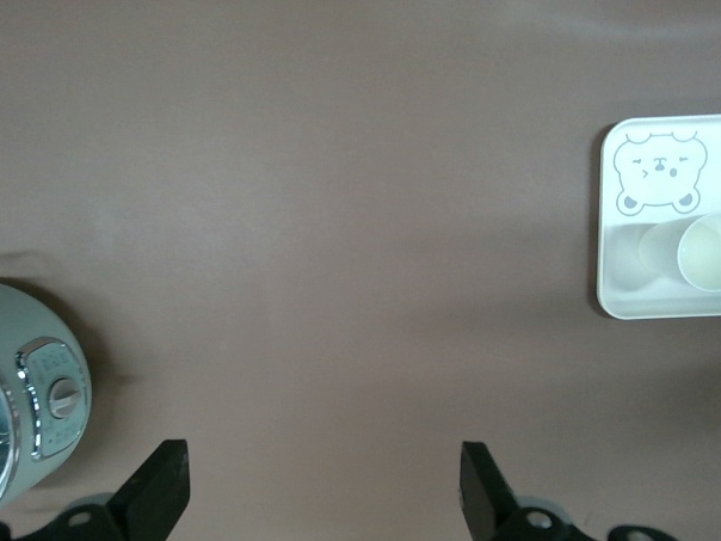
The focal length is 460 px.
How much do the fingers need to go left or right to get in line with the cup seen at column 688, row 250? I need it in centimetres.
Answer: right: 33.2 centimetres
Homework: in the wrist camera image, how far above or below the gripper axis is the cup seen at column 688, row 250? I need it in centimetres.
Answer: up: 7.8 centimetres
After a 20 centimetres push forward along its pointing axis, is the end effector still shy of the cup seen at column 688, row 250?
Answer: yep
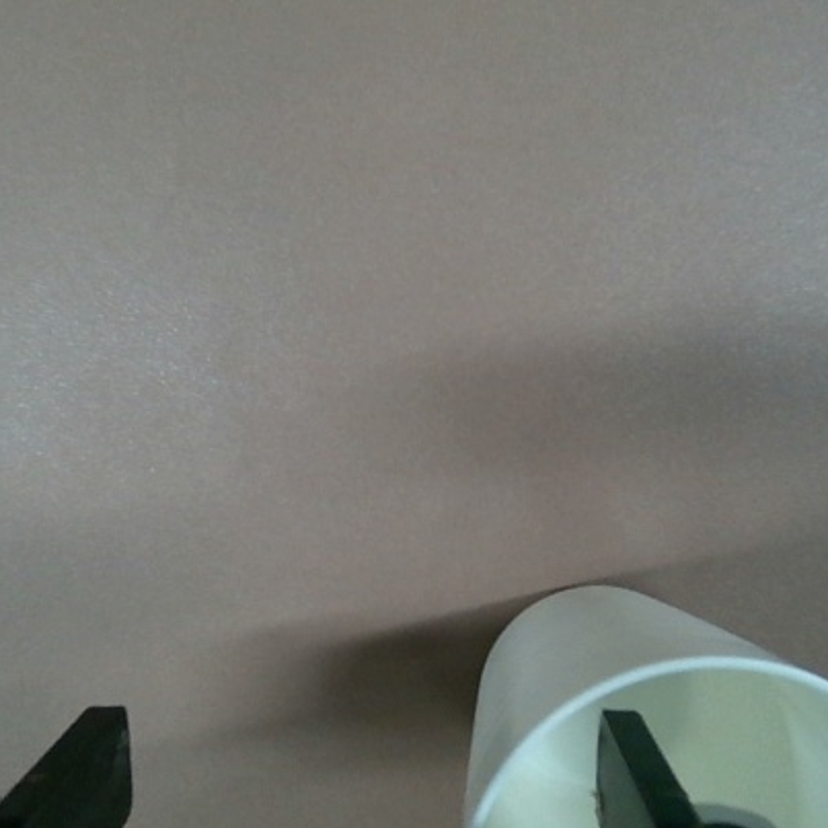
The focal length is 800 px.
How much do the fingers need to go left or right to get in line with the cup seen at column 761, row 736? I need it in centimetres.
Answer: right: 9.7 centimetres
